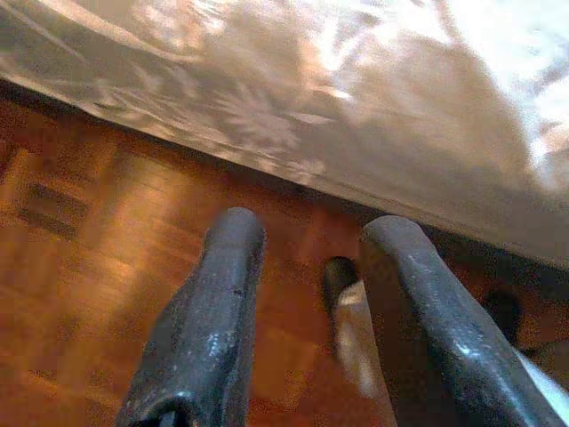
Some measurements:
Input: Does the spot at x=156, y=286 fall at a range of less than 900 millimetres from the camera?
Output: yes
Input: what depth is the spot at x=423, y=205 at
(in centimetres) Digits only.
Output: 36.8
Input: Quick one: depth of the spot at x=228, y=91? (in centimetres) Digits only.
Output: 30.8
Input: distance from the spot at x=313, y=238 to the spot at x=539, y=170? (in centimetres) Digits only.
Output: 43.9
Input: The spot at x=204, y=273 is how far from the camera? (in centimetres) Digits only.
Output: 7.0
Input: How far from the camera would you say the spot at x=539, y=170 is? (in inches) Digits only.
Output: 10.6
